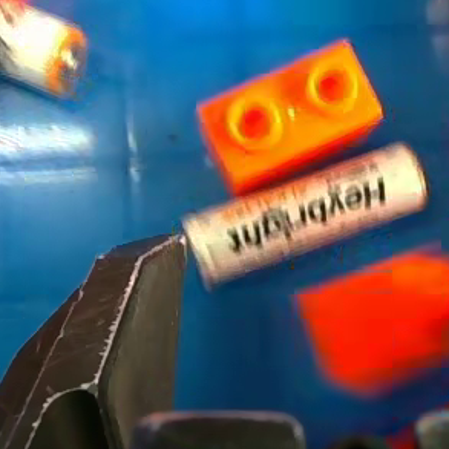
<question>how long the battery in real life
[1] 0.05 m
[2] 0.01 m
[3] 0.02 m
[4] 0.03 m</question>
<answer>[1]</answer>
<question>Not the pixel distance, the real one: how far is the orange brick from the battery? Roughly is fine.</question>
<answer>0.02 m.</answer>
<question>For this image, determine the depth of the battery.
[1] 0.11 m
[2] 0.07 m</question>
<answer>[1]</answer>
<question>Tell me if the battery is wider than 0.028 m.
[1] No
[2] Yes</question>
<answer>[1]</answer>
